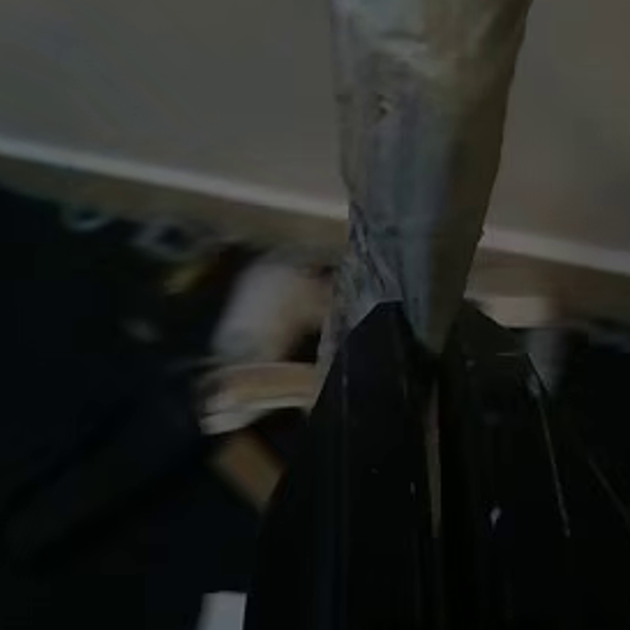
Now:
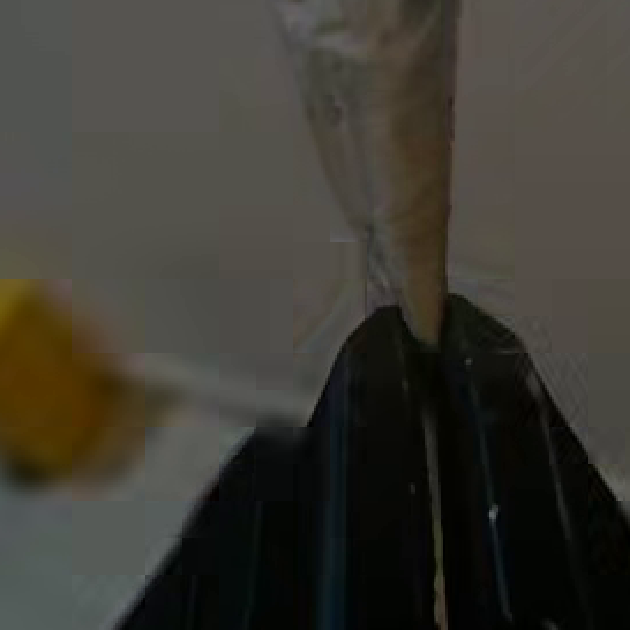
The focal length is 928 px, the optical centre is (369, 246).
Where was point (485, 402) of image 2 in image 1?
on the gripper
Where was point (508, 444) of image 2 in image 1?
on the gripper
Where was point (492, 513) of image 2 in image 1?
on the gripper
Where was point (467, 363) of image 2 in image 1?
on the gripper
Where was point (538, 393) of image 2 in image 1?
on the gripper
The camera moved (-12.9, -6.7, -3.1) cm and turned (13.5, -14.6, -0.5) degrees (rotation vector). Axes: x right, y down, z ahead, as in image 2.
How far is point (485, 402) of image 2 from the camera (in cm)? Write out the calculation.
In image 1: it moves with the camera, so can't triangulate
Depth ≈ 8.1 cm
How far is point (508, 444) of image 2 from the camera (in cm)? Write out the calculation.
In image 1: it moves with the camera, so can't triangulate
Depth ≈ 7.8 cm
